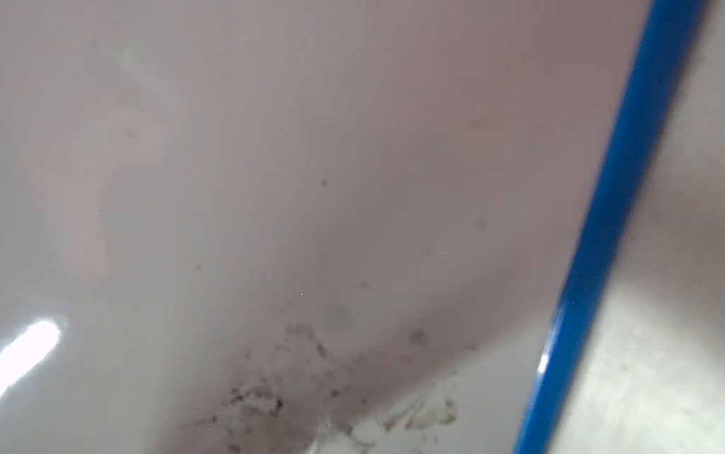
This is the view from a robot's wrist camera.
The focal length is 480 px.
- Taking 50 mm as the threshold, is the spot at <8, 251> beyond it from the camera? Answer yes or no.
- yes
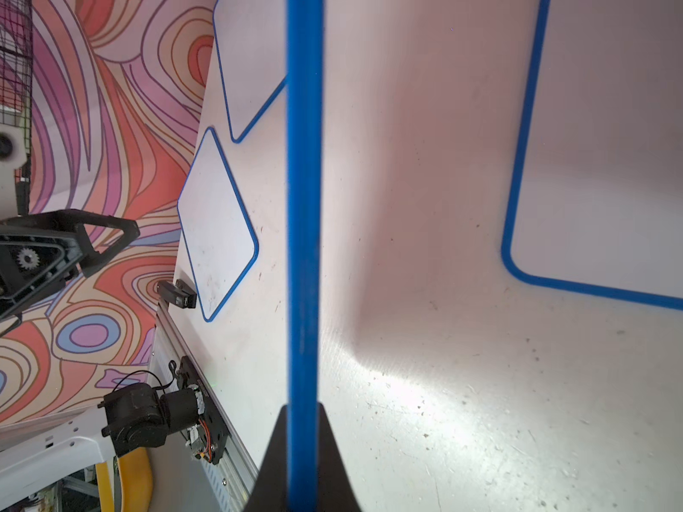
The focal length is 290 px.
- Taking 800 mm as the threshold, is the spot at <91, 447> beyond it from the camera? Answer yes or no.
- no
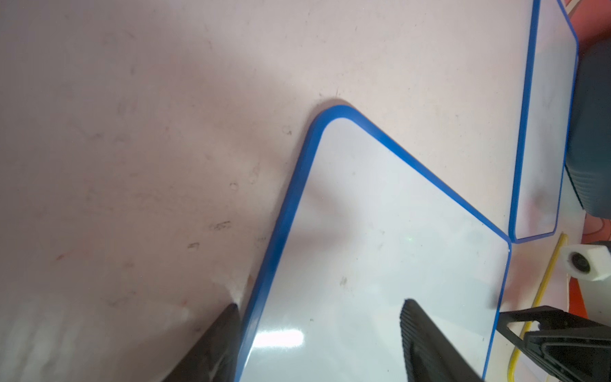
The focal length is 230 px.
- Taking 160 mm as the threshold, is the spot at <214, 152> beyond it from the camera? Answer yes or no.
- no
